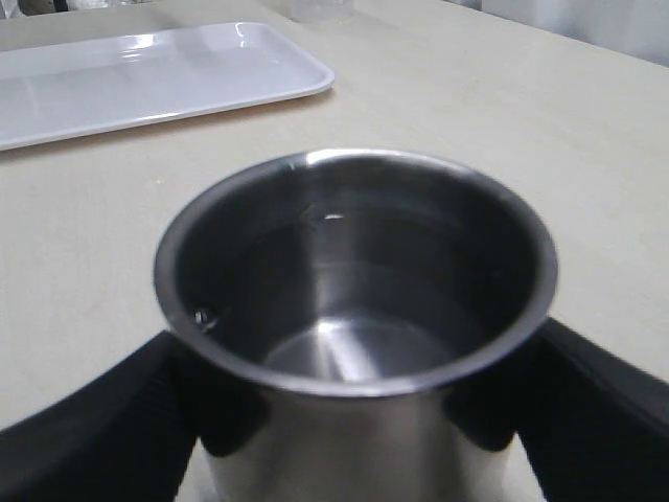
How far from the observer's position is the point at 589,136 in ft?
1.058

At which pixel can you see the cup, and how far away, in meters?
(355, 440), 0.076 meters

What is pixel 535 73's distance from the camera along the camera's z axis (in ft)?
1.373

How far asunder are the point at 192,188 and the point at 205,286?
16.5 centimetres

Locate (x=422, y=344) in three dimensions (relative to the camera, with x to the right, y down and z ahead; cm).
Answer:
(2.5, 3.2, 14.3)

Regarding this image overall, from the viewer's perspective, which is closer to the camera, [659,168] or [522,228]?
[522,228]

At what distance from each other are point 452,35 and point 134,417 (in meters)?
0.511

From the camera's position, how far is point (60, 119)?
34.8 centimetres

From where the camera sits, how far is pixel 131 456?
83mm

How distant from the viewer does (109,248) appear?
0.230m

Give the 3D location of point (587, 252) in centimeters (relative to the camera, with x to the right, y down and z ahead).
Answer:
(11.1, 1.0, 22.6)

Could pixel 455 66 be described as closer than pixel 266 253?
No

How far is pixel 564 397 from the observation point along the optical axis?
91 millimetres

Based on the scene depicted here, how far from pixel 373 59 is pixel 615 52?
21.7 cm

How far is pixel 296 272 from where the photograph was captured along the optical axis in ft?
0.462

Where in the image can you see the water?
[345, 350]

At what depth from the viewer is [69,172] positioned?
287 mm

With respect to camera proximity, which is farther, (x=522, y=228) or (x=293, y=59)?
(x=293, y=59)

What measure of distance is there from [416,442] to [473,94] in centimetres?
34.3
